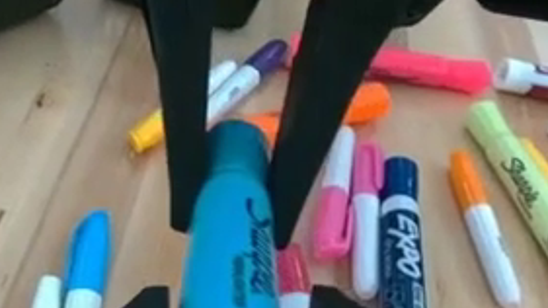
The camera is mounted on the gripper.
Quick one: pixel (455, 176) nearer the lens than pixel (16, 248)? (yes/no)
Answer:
no
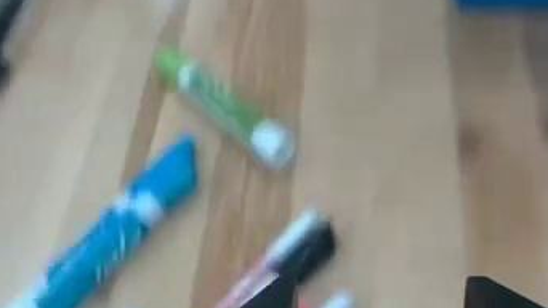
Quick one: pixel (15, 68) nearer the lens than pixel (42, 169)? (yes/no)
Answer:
no
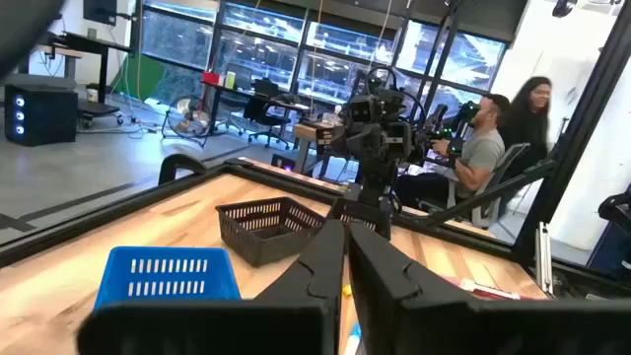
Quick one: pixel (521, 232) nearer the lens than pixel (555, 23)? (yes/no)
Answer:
yes
